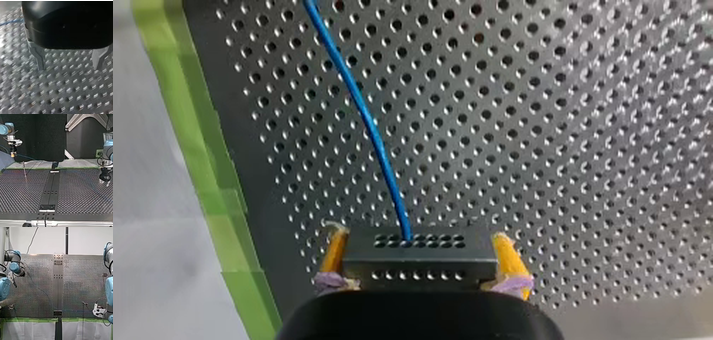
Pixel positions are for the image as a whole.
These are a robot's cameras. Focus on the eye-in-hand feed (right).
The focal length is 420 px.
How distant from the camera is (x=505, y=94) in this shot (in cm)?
34.6

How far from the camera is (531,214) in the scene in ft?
1.293

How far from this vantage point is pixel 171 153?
15.04 inches

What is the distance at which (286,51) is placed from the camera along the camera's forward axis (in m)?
0.337

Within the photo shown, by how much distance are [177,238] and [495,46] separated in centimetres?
35.0

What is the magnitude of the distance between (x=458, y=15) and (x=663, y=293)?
338mm

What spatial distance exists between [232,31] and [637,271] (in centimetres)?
42.0

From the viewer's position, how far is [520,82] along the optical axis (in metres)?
0.341

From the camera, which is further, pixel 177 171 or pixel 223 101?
pixel 177 171

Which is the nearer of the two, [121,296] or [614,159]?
[614,159]

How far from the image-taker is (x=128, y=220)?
1.381 ft

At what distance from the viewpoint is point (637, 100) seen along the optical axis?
1.130 ft

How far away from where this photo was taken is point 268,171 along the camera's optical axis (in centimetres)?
38.4

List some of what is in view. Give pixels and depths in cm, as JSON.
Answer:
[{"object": "green tape", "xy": [191, 141], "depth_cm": 37.5}]

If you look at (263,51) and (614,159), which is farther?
(614,159)

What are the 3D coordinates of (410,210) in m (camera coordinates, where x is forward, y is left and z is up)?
(0.400, 0.004, -0.027)

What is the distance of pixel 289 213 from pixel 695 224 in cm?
37.7

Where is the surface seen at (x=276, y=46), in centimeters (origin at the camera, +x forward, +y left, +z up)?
(33.8, 10.9, 10.6)
